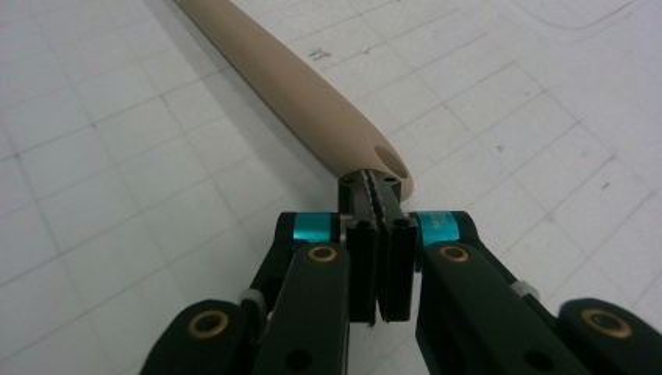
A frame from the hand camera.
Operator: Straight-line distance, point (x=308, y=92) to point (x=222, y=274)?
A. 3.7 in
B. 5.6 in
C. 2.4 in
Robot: C
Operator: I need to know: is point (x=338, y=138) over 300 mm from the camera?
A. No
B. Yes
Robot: A
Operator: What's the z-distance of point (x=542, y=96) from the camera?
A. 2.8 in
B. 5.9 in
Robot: B
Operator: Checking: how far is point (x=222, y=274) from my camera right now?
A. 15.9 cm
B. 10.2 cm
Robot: B
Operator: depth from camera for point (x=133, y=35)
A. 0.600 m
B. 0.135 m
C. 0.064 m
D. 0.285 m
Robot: B
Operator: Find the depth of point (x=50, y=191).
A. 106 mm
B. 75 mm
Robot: A
